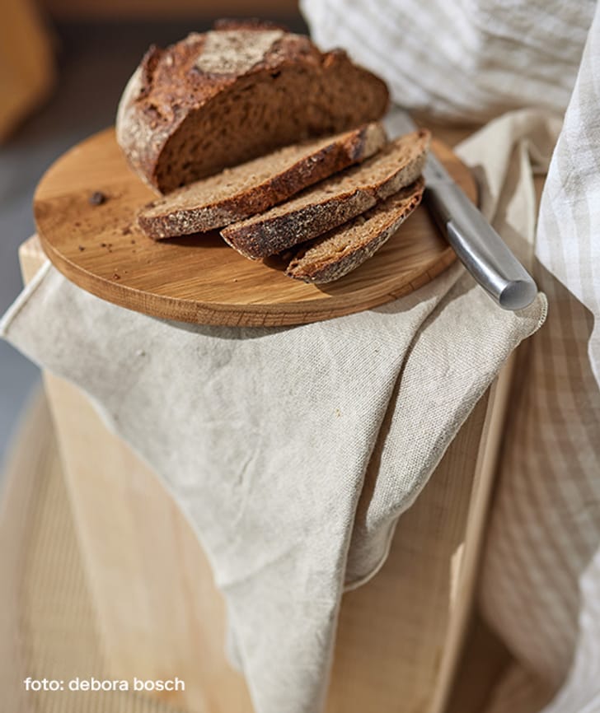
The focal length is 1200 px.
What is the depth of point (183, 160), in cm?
77.5
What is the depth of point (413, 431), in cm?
69.0
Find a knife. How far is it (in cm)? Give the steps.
Location: (471, 230)
Edge pixels: (388, 114), (522, 308)
Size in pixels = √((522 - 388)² + (308 - 114)²) = 236 px
Actual size ≈ 14.0 cm
Distance = focal length × actual size / size in pixels = 1200 × 14.0 / 236 = 71.2 cm
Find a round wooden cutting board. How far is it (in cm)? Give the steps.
Location: (205, 257)
Edge pixels: (37, 227), (429, 280)
Size in pixels = √((429 - 37)² + (280 - 227)²) = 396 px
Actual size ≈ 24.1 cm
Distance = focal length × actual size / size in pixels = 1200 × 24.1 / 396 = 73.0 cm
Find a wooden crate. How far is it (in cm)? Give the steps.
Location: (189, 603)
Edge pixels: (80, 538), (469, 603)
Size in pixels = √((469 - 80)² + (603 - 538)²) = 394 px
Actual size ≈ 29.3 cm
Distance = focal length × actual size / size in pixels = 1200 × 29.3 / 394 = 89.2 cm
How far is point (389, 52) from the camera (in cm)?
92.3
